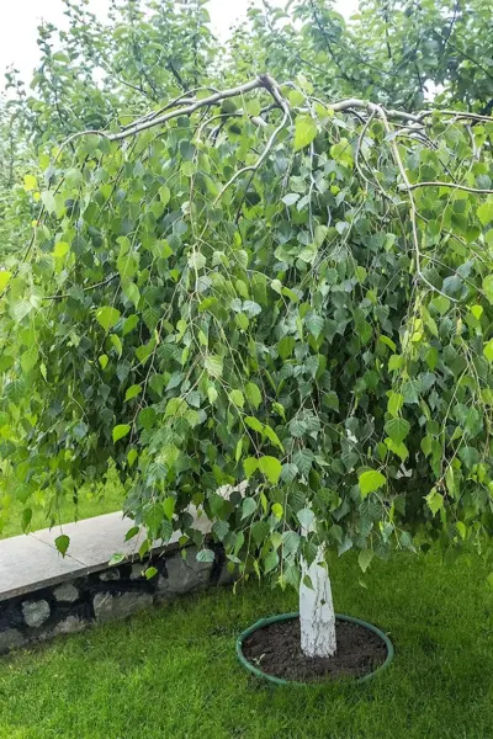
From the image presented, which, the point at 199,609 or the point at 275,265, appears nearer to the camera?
the point at 275,265

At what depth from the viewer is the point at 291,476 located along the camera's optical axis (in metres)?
1.33

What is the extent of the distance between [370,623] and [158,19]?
3.00 meters

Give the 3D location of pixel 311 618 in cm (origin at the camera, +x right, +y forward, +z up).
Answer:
(26, 279, -101)

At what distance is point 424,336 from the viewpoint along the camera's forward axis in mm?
1400

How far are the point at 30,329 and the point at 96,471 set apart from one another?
68 centimetres

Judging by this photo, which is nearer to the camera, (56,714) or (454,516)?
(454,516)

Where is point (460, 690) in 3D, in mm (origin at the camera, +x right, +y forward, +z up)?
(833, 2688, -1251)

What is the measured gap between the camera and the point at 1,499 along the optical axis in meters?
1.78

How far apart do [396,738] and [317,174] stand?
1939mm

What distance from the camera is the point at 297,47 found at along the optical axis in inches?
131

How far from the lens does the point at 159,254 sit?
4.90ft

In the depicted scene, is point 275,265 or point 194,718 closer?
point 275,265

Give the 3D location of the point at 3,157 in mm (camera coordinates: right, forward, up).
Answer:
(-2679, 7594, 2340)

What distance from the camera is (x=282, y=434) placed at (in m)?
1.50

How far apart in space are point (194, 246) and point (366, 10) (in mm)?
2654

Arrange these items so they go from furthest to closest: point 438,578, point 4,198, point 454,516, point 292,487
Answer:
point 4,198
point 438,578
point 454,516
point 292,487

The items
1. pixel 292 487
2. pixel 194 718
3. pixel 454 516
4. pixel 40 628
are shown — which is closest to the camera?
pixel 292 487

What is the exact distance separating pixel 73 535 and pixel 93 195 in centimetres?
230

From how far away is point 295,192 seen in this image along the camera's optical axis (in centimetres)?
165

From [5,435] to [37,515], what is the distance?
2860 mm

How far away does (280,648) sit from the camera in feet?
9.67

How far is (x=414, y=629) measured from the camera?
3.16m
